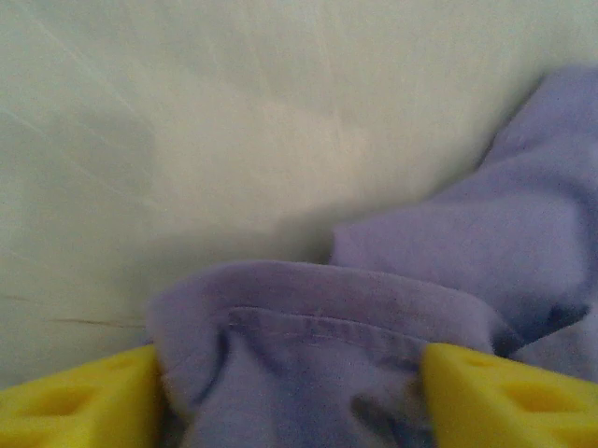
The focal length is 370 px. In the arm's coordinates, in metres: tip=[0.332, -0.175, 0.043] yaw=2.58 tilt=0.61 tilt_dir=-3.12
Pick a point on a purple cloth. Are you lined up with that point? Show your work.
Purple cloth: at (281, 354)
Spot straight below the gripper: (296, 363)
Offset right in the picture ≈ -0.006 m
Offset up in the picture ≈ 0.007 m
Picture right, in the arm's axes = (cos(yaw), sin(yaw)) = (cos(2.58), sin(2.58)) = (-0.846, 0.533)
Picture up, in the arm's axes = (-sin(yaw), cos(yaw)) = (-0.533, -0.846)
Move = offset right · picture right + offset up · picture up = -0.006 · (-0.846, 0.533) + 0.007 · (-0.533, -0.846) = (0.001, -0.009) m
Target = tip + move = (0.332, -0.175) + (0.001, -0.009) = (0.333, -0.184) m
Distance to move = √(0.001² + (-0.009)²) = 0.009 m
Lined up (within 0.02 m)? 0.009 < 0.02, so yes
